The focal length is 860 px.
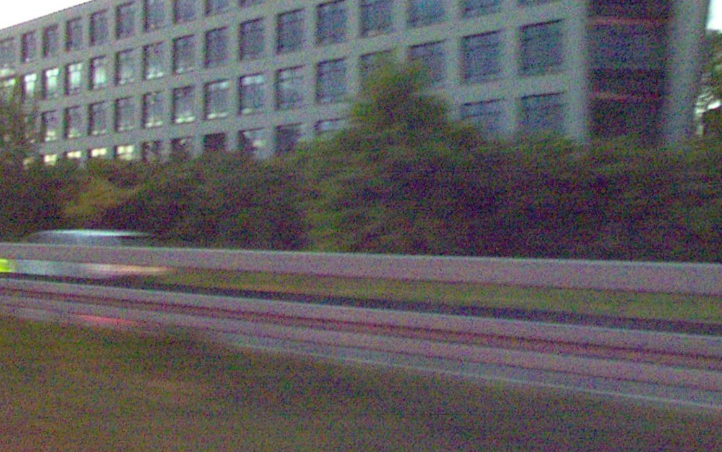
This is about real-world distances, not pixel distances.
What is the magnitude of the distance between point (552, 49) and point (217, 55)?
89.7ft

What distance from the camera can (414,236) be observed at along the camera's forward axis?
3014 cm

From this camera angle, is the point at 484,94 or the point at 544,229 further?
the point at 484,94

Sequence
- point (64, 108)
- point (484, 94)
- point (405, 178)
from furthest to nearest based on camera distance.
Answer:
point (64, 108)
point (484, 94)
point (405, 178)

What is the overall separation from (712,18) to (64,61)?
1958 inches

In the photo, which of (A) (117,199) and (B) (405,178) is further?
(A) (117,199)

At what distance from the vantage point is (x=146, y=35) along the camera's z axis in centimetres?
6170

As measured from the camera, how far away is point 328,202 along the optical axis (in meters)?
34.0

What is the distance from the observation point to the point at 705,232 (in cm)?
2649

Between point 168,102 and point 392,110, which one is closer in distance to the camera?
point 392,110

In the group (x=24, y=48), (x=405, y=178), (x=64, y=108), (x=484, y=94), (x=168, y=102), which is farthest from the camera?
(x=24, y=48)

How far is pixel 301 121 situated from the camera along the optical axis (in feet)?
169

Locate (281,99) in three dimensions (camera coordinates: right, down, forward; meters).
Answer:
(-4.98, -7.71, 53.93)

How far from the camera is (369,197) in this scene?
30.6 meters

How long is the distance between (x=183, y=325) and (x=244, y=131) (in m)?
47.4

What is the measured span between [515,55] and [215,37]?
23.7m

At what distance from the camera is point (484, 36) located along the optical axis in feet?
143

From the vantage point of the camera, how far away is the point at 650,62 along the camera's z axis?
40533 millimetres

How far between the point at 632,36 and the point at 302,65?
19652mm

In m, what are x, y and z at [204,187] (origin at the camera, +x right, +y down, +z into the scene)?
(-7.04, -1.66, 38.75)

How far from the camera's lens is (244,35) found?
54.8 m

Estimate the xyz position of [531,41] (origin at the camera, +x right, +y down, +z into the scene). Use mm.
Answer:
(8354, -8784, 42193)

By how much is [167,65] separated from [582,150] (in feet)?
117
